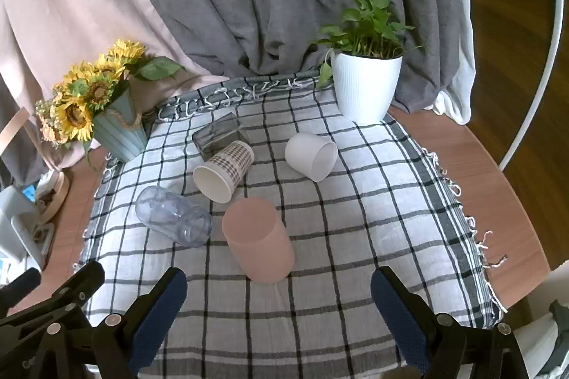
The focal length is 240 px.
If the plain white cup at (311, 156) is dragged toward the plaid-printed paper cup at (223, 172), which side of the plain white cup at (311, 156) trails, right or left?
Answer:
Right.
Claim one: the plain white cup at (311, 156) sits left of the plaid-printed paper cup at (223, 172). Claim two: the plain white cup at (311, 156) sits right of the plaid-printed paper cup at (223, 172). Which claim is true, the second claim or the first claim?
Answer:
The second claim.
